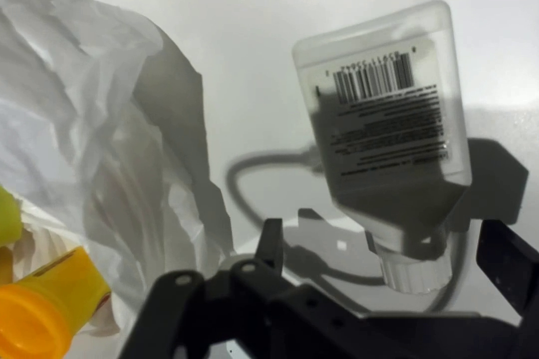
For this image, determine the depth of the white bottle. Answer: 12.7 cm
How wide is the white bottle from the gripper's point of view? Answer: 5.4 cm
